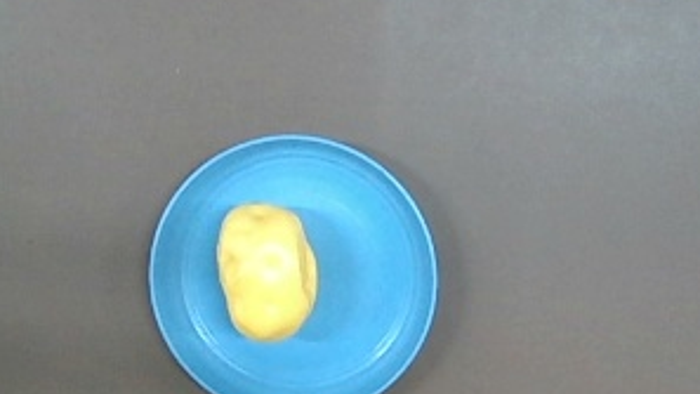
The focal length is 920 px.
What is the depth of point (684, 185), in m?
0.64
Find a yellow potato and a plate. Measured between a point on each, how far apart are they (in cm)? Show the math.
Yellow potato: pixel (267, 265), depth ≈ 58.9 cm
Plate: pixel (361, 336), depth ≈ 64.6 cm
Difference across the image ≈ 7.8 cm
Depth difference = 64.6 - 58.9 = 5.7 cm
Total distance = √(difference across the image² + depth difference²) = √(7.8² + 5.7²) = 9.7 cm
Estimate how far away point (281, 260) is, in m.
0.59
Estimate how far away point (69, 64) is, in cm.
63.8
